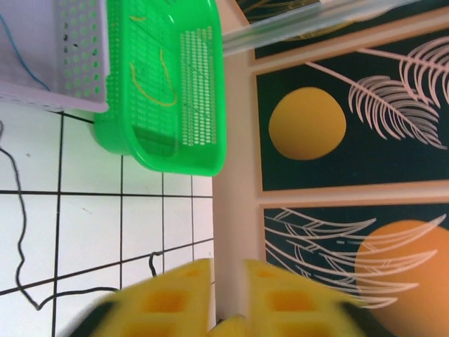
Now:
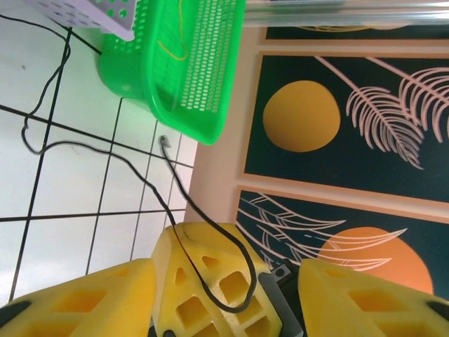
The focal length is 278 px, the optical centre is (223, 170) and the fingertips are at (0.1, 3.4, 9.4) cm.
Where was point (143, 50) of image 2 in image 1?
[120, 114]
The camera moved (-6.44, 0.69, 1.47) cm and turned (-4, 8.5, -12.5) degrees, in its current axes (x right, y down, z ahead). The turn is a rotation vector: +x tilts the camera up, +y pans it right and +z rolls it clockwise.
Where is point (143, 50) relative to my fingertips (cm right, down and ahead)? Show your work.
Same point in image 1: (120, 114)
Lens distortion: small
Without the rotation = (120, 114) rotated by (4, -8.5, 12.5) degrees = (86, 61)
Shift in x = 86 - 143 = -57 px
Pixels from centre = 86 - 223 = -137 px
Depth = (focal length * move right - pixels from centre * move ahead) / shift = (278 * (-6.44) - (-137) * 1.47) / (-57) = (-1790.32 - (-201.39)) / (-57) = -1588.93 / (-57) = 27.9 cm
Right of the camera = (x - centre x) * depth / focal length = (143 - 223) * 27.9 / 278 = -8.0 cm
Down from the camera = (y - centre y) * depth / focal length = (50 - 170) * 27.9 / 278 = -12.0 cm
Offset = (right, down, depth) - fingertips = (-8.0, -12.0, 27.9) - (0.1, 3.4, 9.4) = (-8.1, -15.4, 18.5) cm
If I closed now, would that point be between the fingertips? no
